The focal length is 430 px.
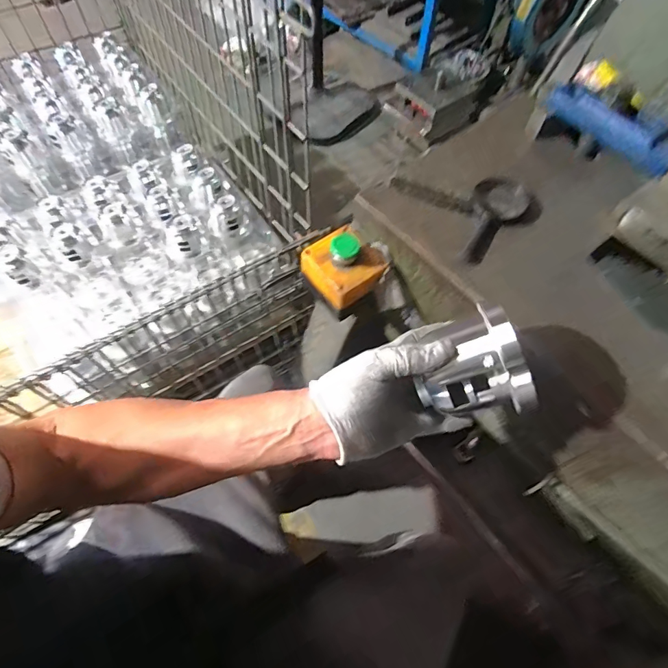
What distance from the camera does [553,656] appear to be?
840 millimetres

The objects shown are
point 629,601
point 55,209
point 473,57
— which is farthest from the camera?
point 473,57

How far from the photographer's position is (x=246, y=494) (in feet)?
1.690

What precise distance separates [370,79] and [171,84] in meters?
1.018

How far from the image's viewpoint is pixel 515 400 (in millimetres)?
326

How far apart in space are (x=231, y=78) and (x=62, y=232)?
18.33 inches

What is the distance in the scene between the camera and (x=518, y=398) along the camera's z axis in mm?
325

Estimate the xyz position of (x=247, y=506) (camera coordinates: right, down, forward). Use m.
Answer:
(-0.103, 0.205, 0.508)

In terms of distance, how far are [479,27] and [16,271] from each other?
1.793 metres

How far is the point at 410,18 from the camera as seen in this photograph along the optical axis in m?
1.705

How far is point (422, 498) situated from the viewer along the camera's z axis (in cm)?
102.8

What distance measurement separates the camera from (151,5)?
0.905 metres

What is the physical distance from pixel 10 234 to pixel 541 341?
1041 mm

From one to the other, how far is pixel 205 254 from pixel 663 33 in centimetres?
82.6

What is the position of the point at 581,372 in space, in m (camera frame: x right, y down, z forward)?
(0.224, 0.035, 0.388)

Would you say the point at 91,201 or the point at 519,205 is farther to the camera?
the point at 91,201

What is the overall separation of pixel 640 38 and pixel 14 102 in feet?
4.133

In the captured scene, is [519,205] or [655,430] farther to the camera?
[519,205]

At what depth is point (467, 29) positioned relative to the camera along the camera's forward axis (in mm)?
1670

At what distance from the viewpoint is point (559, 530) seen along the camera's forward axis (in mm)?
849

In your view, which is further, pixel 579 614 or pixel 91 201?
pixel 91 201

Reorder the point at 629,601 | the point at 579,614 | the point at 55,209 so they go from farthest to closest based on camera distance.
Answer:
the point at 55,209 > the point at 579,614 > the point at 629,601

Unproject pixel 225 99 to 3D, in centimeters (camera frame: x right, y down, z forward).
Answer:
(-22.5, -48.4, 88.2)
